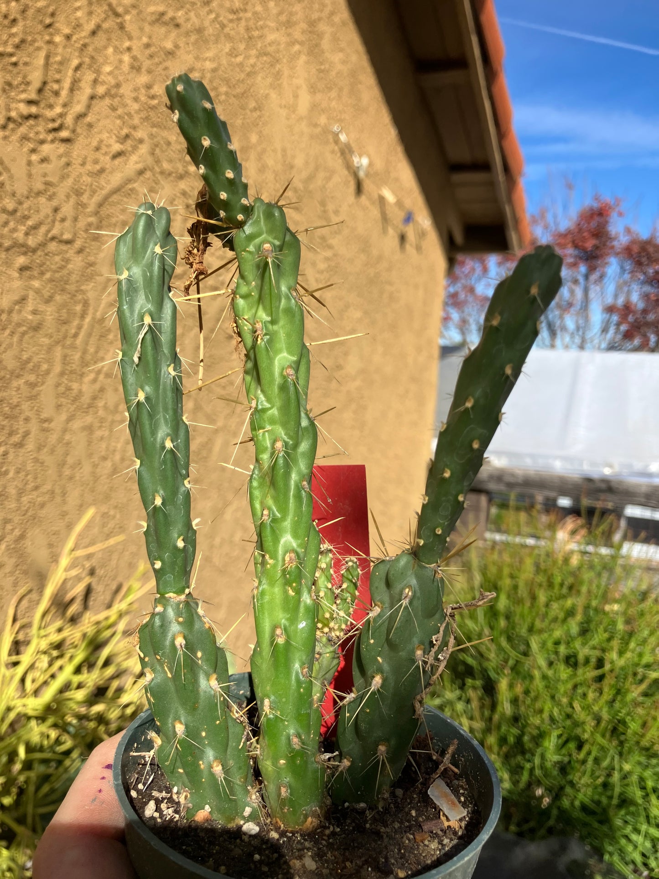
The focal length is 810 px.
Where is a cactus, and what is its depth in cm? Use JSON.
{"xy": [284, 517], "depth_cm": 19.5}
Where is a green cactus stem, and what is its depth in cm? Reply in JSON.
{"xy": [281, 511], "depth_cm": 19.5}
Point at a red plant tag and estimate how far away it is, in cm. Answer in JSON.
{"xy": [346, 543], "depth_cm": 23.7}
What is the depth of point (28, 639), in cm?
31.5
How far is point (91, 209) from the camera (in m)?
0.331
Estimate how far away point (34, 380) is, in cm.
31.1
